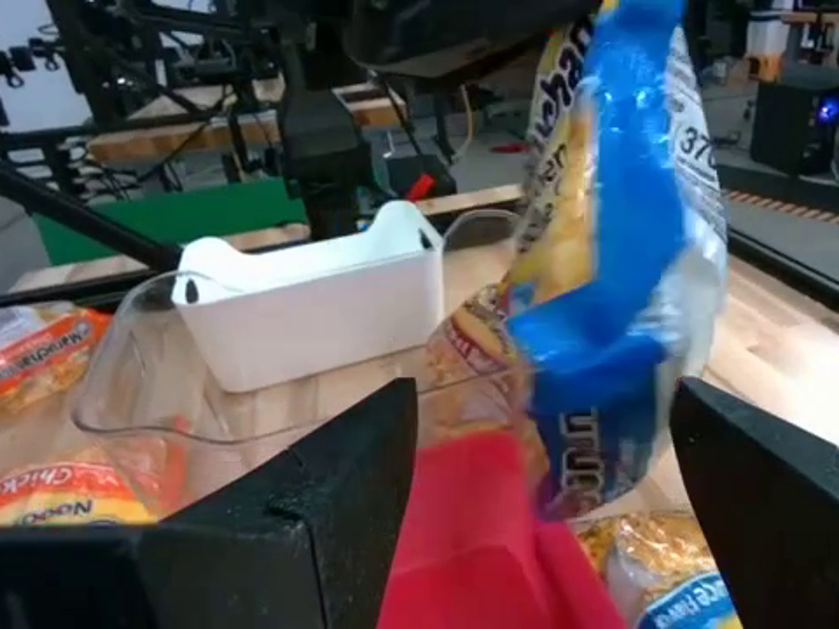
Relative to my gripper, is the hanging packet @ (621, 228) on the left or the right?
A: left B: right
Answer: B
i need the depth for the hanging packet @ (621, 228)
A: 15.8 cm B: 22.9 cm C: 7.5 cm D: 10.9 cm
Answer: D
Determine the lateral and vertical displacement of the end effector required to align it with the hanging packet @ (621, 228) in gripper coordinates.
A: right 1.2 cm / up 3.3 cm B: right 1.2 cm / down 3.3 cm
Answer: A
